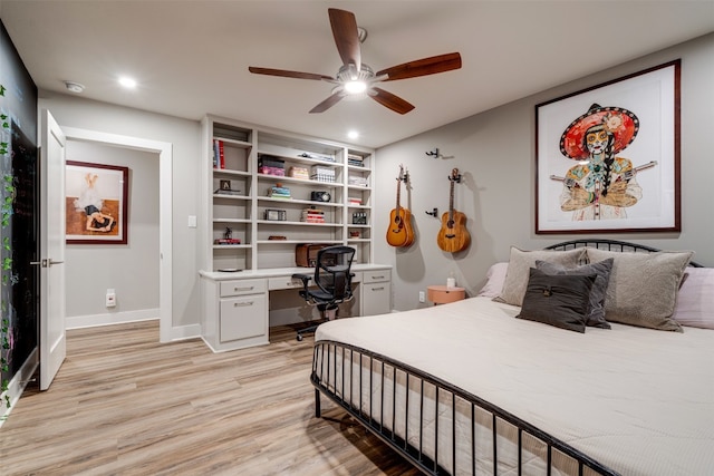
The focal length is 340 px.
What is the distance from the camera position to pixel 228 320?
3303 millimetres

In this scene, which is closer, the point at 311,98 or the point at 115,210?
the point at 311,98

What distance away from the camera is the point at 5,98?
214 centimetres

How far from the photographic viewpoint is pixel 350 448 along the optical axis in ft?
5.93

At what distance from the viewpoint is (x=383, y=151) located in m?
4.79

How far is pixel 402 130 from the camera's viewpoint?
13.4 feet

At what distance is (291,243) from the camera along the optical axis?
4.38 metres

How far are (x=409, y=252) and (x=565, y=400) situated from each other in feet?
10.8

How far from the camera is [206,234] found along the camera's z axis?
3.64 meters

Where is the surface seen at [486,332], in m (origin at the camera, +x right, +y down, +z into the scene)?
(0.72, 0.52, 1.85)

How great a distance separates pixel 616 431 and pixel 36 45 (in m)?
3.70

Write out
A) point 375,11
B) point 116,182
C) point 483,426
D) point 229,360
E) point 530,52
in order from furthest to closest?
1. point 116,182
2. point 229,360
3. point 530,52
4. point 375,11
5. point 483,426

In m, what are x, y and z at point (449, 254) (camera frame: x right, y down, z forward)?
(1.04, 0.19, 3.79)

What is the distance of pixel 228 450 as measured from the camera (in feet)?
5.86

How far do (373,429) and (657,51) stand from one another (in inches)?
121

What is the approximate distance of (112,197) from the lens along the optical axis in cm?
445

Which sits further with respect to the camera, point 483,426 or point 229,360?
point 229,360

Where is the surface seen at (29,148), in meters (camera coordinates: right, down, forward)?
(-2.60, -0.71, 2.66)

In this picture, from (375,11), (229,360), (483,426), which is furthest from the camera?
(229,360)

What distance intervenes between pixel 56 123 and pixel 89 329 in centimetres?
259

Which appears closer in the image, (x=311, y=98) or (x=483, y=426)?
(x=483, y=426)

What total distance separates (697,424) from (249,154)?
405 centimetres

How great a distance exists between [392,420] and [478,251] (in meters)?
2.38
